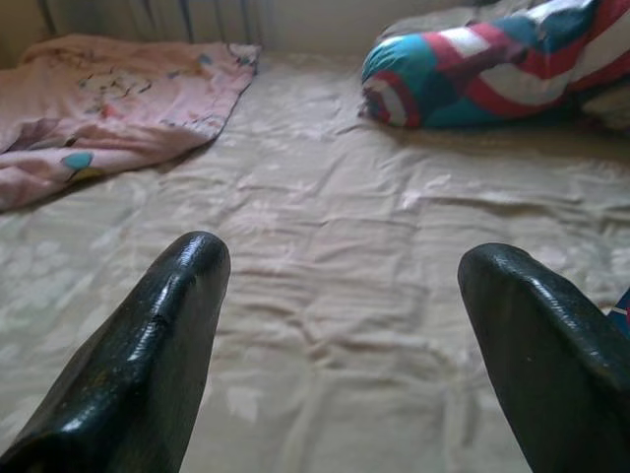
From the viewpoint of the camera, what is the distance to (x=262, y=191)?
66.9cm

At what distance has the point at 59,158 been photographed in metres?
0.64

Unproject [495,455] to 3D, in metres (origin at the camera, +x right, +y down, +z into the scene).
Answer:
(0.157, 0.189, 0.336)

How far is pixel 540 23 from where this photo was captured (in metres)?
0.77

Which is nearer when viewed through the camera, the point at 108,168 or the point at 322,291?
the point at 322,291

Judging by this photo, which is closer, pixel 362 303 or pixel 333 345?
pixel 333 345

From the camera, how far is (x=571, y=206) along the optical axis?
644mm

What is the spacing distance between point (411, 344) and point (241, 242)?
0.890ft

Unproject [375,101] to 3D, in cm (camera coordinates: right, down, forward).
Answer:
(13.5, -29.4, 85.9)

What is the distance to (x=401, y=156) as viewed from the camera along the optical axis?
77.1 centimetres

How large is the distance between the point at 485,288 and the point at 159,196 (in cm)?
63.5

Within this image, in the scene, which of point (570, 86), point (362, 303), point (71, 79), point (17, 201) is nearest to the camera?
point (362, 303)

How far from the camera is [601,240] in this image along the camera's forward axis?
58.4 cm

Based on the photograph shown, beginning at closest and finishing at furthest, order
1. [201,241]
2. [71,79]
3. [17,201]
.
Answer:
[201,241], [17,201], [71,79]

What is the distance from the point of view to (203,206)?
0.63m

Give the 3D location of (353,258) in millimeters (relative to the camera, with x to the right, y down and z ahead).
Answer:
(55, 30, 540)

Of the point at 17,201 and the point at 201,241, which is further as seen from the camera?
the point at 17,201

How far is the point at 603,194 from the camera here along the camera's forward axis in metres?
0.67

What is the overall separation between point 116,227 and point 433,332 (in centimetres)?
46.3

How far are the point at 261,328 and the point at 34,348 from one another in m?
0.23

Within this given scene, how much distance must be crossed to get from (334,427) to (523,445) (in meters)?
0.31

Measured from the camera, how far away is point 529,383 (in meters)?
0.07

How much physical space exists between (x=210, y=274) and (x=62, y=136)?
76.7cm
